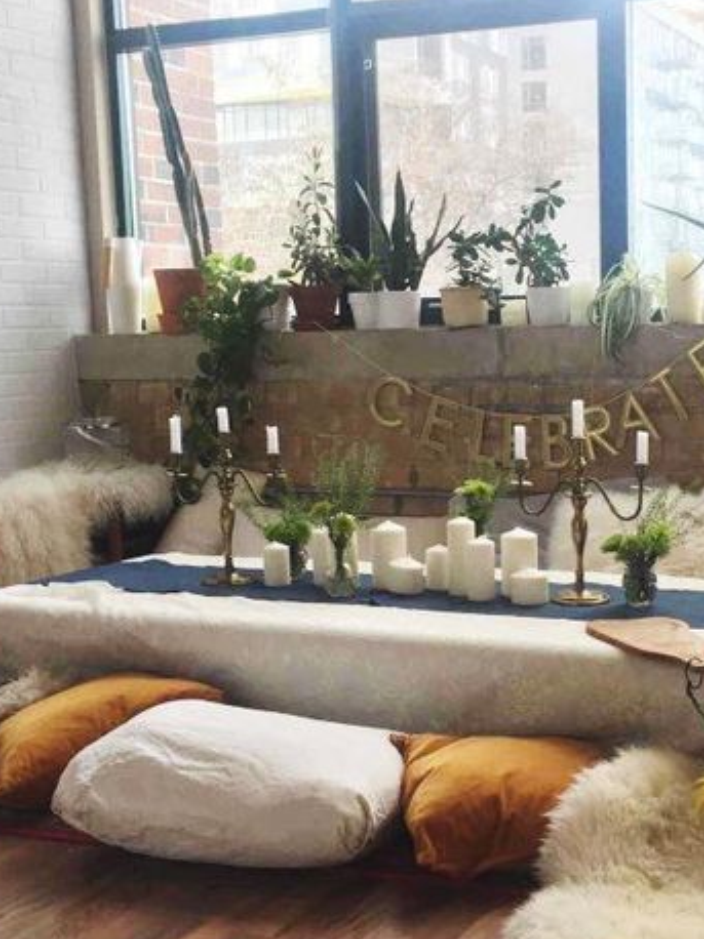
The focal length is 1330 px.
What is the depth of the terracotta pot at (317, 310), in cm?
483.2
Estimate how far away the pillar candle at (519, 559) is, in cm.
328.9
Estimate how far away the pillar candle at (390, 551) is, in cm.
348.4
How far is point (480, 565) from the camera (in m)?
3.301
